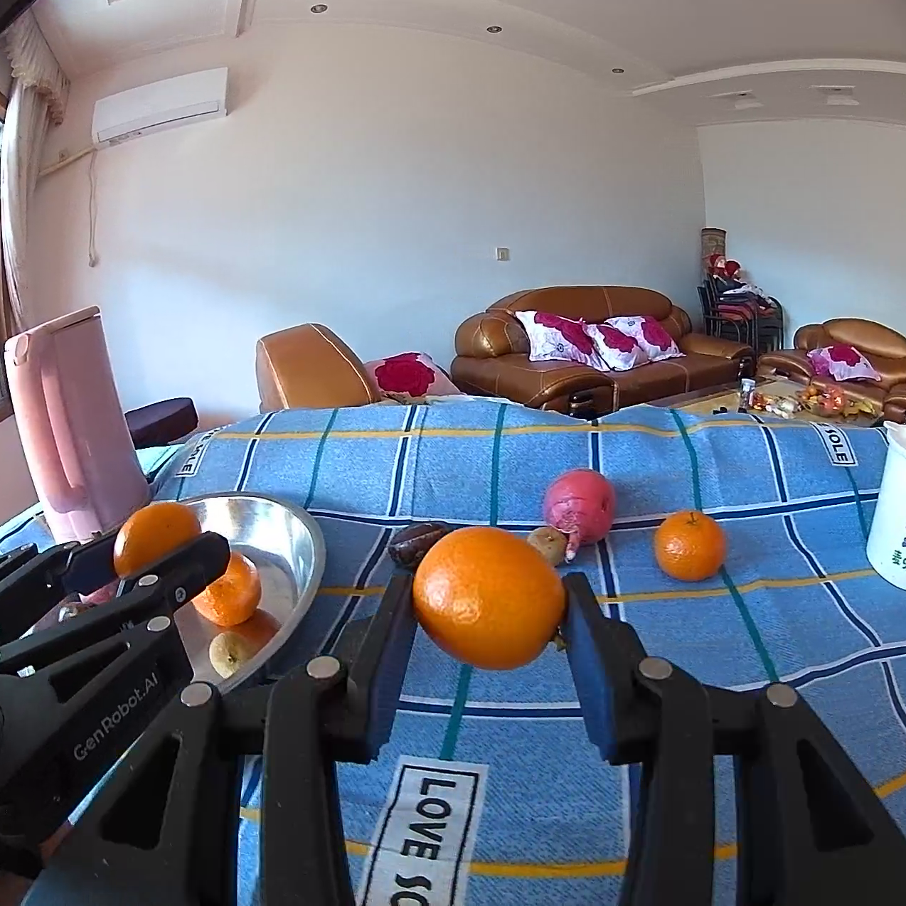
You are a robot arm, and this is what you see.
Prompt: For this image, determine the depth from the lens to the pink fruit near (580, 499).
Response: Approximately 27.6 cm.

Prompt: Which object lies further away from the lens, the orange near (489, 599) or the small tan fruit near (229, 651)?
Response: The small tan fruit is further away.

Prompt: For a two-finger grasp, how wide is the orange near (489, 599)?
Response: 3.8 cm, roughly.

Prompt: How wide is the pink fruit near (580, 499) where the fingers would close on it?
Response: It's about 4.7 cm across.

